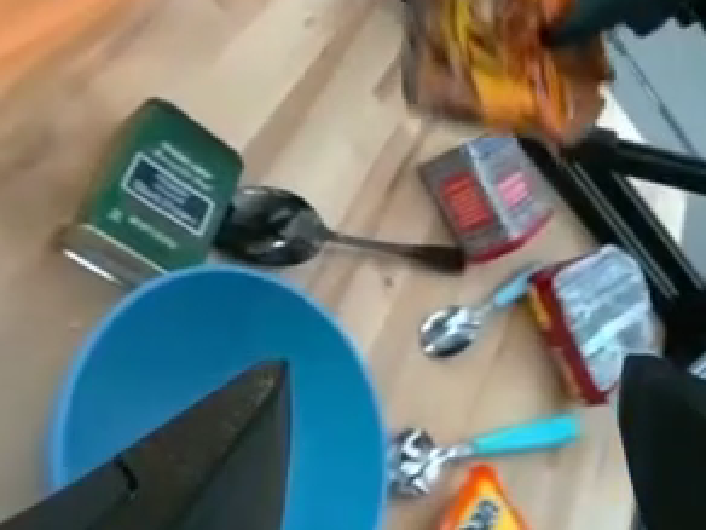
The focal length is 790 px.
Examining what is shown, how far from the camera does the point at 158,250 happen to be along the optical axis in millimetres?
355

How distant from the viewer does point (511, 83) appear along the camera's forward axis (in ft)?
0.806

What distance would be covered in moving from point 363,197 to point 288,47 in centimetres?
10.5

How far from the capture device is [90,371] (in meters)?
0.296

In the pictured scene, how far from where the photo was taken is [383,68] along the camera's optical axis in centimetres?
54.8

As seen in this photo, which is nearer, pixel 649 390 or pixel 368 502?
pixel 649 390

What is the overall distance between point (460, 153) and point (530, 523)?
248 mm

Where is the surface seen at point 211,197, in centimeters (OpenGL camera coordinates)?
(-6.8, 3.3, -38.4)

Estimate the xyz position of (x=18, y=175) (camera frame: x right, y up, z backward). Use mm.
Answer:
(-149, 40, -355)

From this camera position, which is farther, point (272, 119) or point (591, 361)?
point (591, 361)

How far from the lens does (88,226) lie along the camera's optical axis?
339 mm

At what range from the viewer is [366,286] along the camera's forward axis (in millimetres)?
477

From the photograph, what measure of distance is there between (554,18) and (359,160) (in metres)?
0.251

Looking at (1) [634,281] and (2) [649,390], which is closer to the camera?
(2) [649,390]

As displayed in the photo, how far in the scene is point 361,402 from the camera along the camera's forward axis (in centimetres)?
36.1

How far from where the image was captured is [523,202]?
535mm

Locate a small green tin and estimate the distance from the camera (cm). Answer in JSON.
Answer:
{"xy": [151, 194], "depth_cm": 36.2}

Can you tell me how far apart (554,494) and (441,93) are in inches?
15.59
